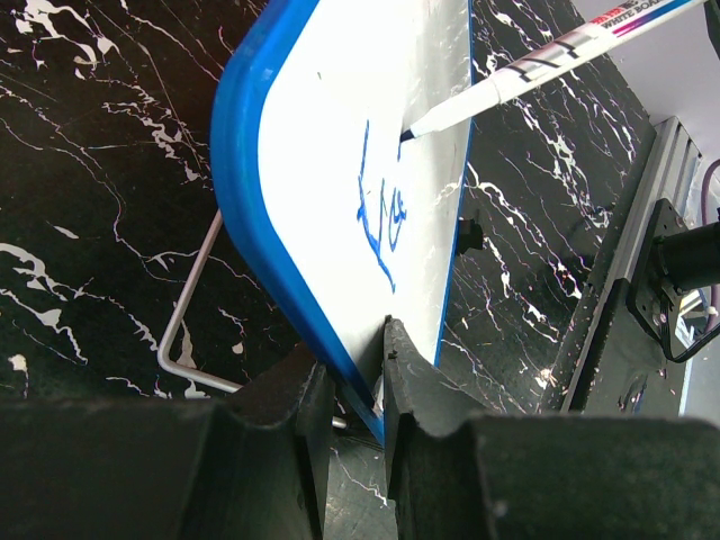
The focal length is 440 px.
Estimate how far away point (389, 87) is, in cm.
13.7
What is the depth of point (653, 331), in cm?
43.9
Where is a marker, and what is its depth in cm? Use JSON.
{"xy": [540, 62], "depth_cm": 13.4}
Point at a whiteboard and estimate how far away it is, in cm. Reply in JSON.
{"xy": [339, 135], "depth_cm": 10.0}
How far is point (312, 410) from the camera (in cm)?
8.0
